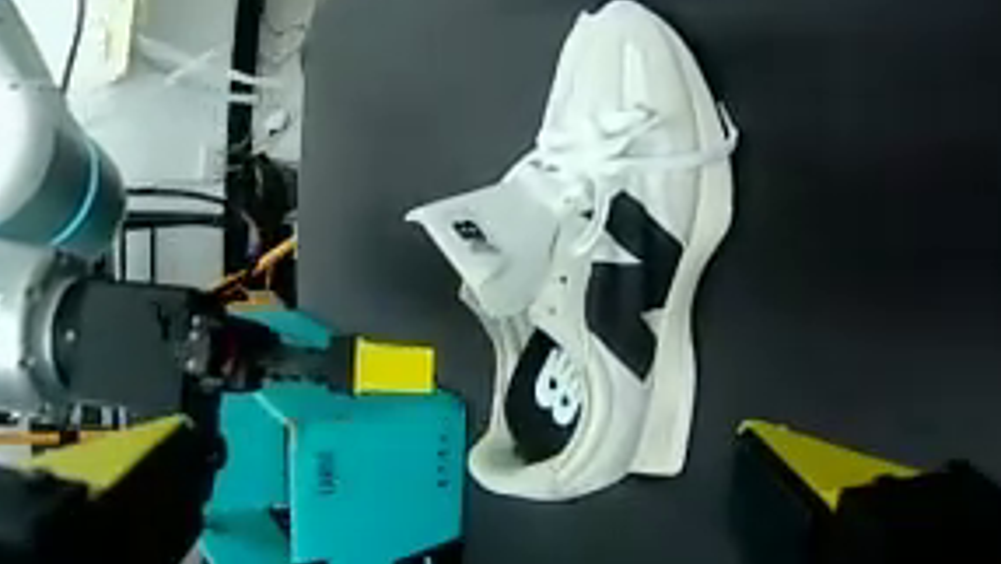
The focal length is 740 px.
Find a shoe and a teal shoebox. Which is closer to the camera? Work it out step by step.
Shoe: pixel (582, 253), depth ≈ 36.8 cm
Teal shoebox: pixel (334, 516), depth ≈ 52.3 cm
Depths: 36.8 < 52.3
Closer to the camera: shoe
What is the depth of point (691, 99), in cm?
38.4
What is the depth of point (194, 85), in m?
3.278
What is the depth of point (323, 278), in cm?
84.8
